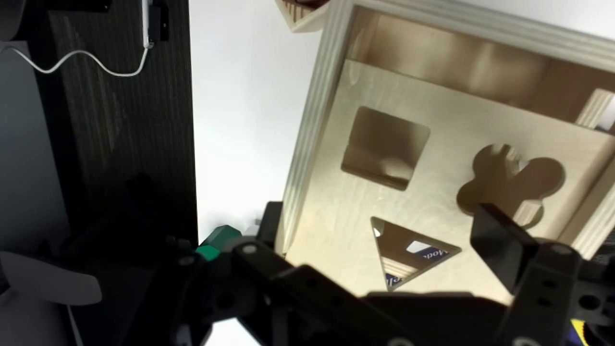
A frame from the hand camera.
Q1. Is the separation between the spot at (x=285, y=168) and the camera under 20 cm? Answer yes or no.
A1. No.

Q2. the depth at the spot at (x=166, y=67) (centimetres)? Reply in plain English.
A2. Roughly 123.4 cm from the viewpoint.

Q3. Say how much deeper the spot at (x=265, y=38) sits than the spot at (x=370, y=228). Give it in centimetres. Reply in plain English.
A3. About 12.9 cm.

Q4. camera to the spot at (x=577, y=209) distance pls
Give it in centimetres. Reply in plain English.
A4. It's roughly 15.2 cm from the lens.

Q5. distance from the spot at (x=370, y=228) to the lid located at (x=331, y=206) (centimetres)? Reply in plain English.
A5. About 2.2 cm.

Q6. Tell me if the lid located at (x=331, y=206) is nearer to the camera than 8 cm. Answer yes or no.
A6. No.

Q7. Looking at this photo, what's the depth of the spot at (x=112, y=54) (centimetres)? Reply in plain English.
A7. 127.0 cm.

Q8. Give the depth of the spot at (x=217, y=122) relative to the camera. Give it in centimetres. Reply in plain English.
A8. It's about 34.6 cm away.

